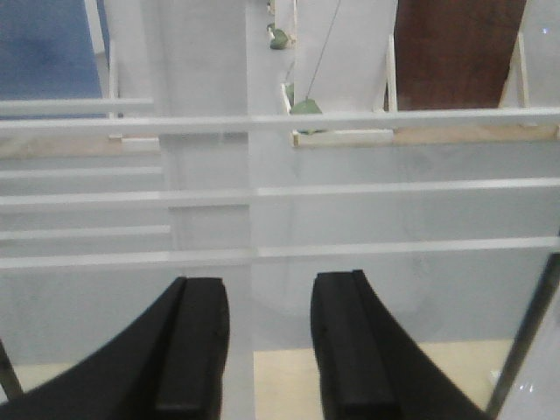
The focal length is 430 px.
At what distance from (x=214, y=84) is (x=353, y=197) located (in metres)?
0.165

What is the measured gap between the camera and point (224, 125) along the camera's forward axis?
1.223 ft

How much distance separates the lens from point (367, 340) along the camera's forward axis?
8.8cm

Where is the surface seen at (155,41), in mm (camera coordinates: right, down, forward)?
(-90, -118, 342)

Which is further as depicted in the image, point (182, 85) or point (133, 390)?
point (182, 85)

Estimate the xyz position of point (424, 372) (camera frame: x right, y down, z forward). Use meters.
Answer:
(0.028, 0.032, 0.078)

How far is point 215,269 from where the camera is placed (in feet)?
1.460

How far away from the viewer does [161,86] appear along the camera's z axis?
35.8 centimetres

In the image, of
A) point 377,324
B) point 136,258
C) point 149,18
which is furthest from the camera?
point 136,258

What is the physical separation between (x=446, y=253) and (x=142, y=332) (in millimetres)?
410

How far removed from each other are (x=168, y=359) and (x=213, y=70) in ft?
0.985

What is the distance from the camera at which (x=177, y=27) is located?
340 mm

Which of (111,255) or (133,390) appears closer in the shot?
(133,390)

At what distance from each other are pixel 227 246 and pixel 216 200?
55 millimetres

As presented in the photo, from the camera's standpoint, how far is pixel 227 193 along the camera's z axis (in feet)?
1.334

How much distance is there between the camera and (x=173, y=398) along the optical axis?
0.253 ft

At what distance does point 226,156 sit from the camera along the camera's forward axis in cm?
39.3
